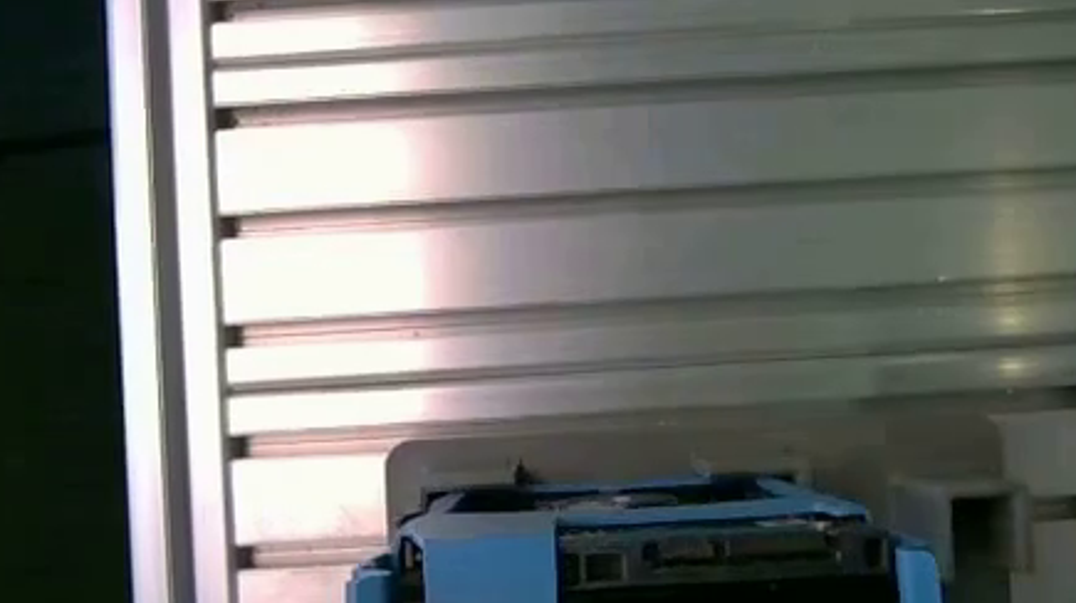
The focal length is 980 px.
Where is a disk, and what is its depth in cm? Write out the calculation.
Location: (634, 581)
Edge pixels: (362, 563), (936, 563)
Size in the image = 936 - 362 = 574 px
Actual size: about 11.3 cm
Depth = focal length * actual size / size in the image = 980 * 11.3 / 574 = 19.3 cm
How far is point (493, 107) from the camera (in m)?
0.35
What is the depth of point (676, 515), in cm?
22.5
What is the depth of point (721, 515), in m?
0.22
